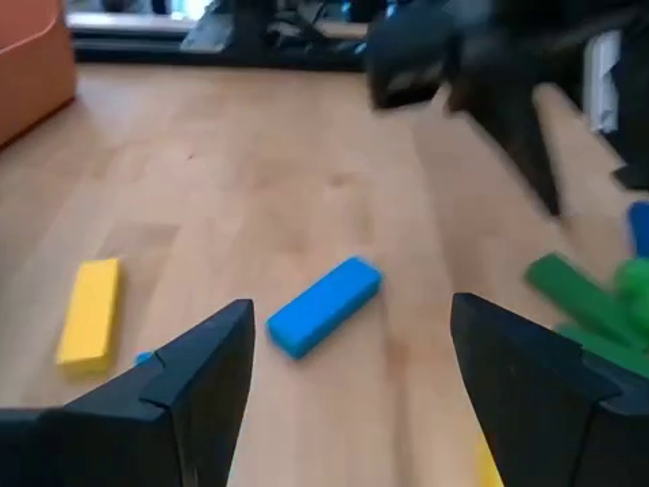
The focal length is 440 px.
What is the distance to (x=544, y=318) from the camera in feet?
0.888

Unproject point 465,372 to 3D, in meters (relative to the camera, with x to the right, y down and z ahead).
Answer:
(0.031, 0.028, 0.096)

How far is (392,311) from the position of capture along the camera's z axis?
26.8cm

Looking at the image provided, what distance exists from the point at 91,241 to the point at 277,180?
0.482 ft

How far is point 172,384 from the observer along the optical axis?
6.3 centimetres

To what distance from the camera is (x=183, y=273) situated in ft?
0.916

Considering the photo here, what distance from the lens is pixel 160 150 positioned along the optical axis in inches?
14.97

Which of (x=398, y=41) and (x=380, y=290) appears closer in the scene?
(x=398, y=41)

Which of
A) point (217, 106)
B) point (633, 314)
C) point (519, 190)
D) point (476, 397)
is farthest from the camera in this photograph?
point (217, 106)

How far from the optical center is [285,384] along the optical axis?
0.749 ft

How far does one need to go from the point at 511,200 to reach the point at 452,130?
111mm

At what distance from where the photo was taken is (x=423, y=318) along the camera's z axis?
0.266 meters

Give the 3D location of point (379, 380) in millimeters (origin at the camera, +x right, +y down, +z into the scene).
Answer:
(29, 73, 233)

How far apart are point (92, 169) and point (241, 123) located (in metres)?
0.142

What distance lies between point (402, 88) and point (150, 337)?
192mm

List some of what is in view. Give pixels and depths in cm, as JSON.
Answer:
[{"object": "yellow bar", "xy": [89, 314], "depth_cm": 23.5}, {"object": "blue block", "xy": [326, 305], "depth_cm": 25.0}]

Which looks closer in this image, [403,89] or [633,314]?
[403,89]

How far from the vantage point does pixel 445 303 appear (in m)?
0.275
